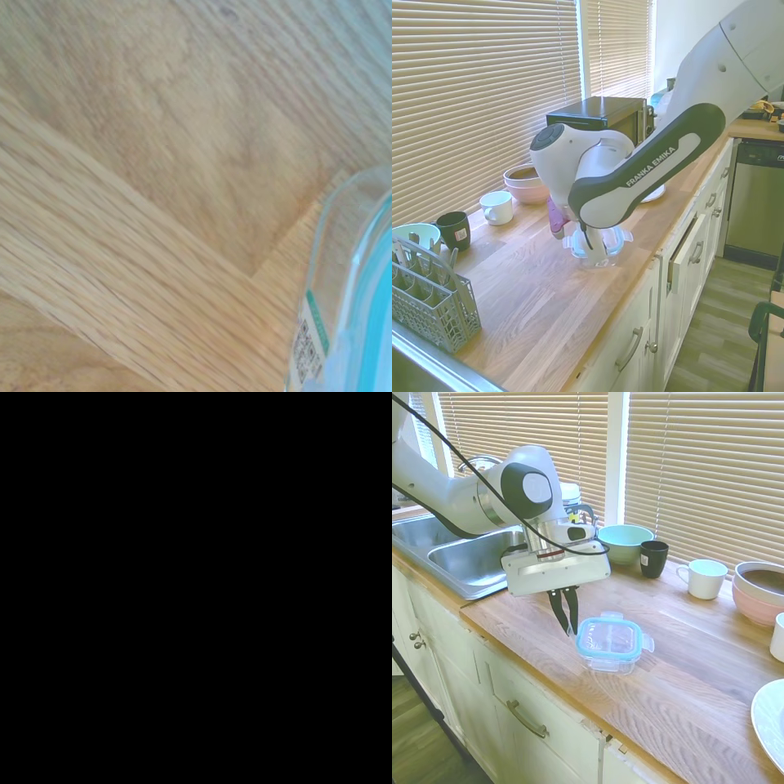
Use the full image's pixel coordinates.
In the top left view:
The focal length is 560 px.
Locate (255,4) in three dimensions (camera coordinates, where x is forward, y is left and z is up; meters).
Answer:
(0.178, -0.019, 0.060)

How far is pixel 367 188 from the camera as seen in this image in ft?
0.666

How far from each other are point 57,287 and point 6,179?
39mm

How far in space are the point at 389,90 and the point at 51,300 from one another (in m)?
0.135

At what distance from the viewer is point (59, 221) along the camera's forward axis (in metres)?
0.177

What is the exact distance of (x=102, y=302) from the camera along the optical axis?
188 millimetres

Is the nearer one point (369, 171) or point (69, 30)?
point (69, 30)

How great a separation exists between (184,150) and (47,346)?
79mm

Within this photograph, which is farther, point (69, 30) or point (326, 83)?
point (326, 83)

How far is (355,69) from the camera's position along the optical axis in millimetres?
192

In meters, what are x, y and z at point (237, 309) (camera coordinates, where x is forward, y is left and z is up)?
(0.202, -0.015, -0.041)

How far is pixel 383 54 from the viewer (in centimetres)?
19.3

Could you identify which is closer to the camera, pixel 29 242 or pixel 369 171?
pixel 29 242

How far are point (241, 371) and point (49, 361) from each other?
0.229ft

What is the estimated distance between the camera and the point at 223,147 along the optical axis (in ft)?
0.610

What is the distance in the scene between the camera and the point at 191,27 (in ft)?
0.572

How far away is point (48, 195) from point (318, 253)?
0.320 feet

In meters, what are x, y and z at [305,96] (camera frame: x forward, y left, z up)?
(0.189, -0.037, 0.033)

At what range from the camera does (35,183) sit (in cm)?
17.3

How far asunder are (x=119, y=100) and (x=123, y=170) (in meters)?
0.022

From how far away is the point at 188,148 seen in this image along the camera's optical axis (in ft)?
0.600
